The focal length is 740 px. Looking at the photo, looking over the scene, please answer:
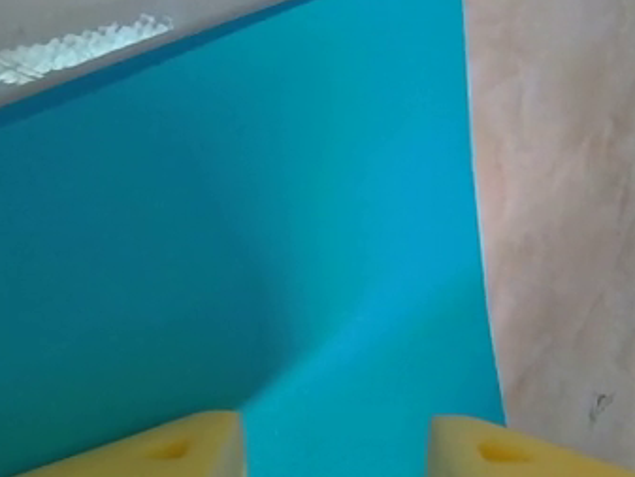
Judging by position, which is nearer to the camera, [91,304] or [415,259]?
[91,304]

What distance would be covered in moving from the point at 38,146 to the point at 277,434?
53mm

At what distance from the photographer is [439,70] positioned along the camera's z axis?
0.386 ft

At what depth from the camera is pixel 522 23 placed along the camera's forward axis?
0.14m

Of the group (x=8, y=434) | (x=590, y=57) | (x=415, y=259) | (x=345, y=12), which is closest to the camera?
(x=8, y=434)

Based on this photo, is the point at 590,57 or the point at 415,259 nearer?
the point at 415,259

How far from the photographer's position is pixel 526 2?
5.37 inches

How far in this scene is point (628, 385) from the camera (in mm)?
202

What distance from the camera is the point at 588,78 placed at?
0.522 ft

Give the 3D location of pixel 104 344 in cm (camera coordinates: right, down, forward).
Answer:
(-2.4, 1.2, 8.3)

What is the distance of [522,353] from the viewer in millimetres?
157

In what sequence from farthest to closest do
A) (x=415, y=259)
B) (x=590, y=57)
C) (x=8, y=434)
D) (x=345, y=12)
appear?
(x=590, y=57), (x=415, y=259), (x=345, y=12), (x=8, y=434)

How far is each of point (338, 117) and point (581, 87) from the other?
0.255ft

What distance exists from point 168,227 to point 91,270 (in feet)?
0.03

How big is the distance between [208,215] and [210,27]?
0.074 ft

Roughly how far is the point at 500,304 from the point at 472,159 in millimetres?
32

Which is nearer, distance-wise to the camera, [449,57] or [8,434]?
[8,434]

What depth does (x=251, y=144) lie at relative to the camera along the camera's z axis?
9.3 cm

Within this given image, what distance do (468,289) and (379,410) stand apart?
0.03 metres

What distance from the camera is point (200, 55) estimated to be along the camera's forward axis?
85mm

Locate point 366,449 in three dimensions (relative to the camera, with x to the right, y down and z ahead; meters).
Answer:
(0.008, 0.033, 0.121)

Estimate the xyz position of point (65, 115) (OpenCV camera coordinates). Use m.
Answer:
(-0.025, -0.012, 0.074)

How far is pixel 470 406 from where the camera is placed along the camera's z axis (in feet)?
0.46
